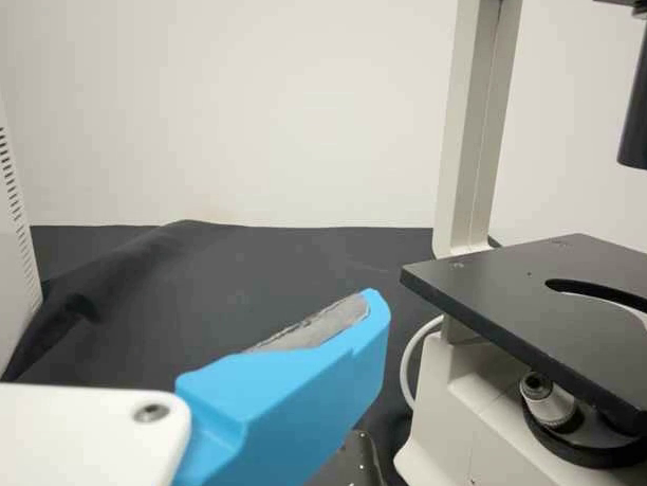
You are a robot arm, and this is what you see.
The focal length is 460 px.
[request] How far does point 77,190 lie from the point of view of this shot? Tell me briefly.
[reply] The z-distance from the camera to point 77,190 is 103.9 centimetres.
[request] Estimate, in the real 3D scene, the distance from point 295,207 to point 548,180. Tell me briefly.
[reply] Point 295,207 and point 548,180 sit about 52.2 centimetres from each other.
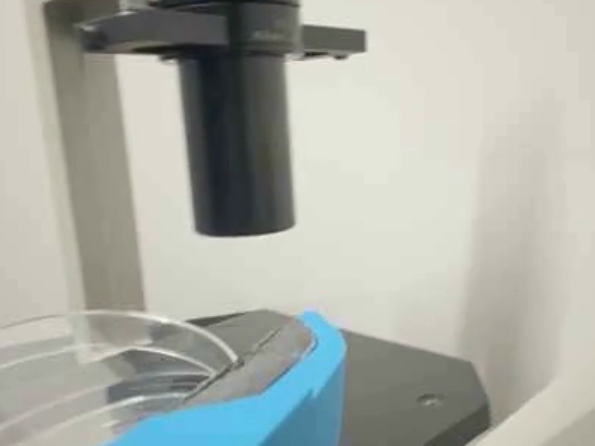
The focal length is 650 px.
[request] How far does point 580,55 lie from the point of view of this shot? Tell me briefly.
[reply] The z-distance from the camera to point 580,55 is 40.0 centimetres.
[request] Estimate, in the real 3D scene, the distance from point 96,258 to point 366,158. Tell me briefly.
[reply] Point 96,258 and point 366,158 sit about 22.4 centimetres from each other.
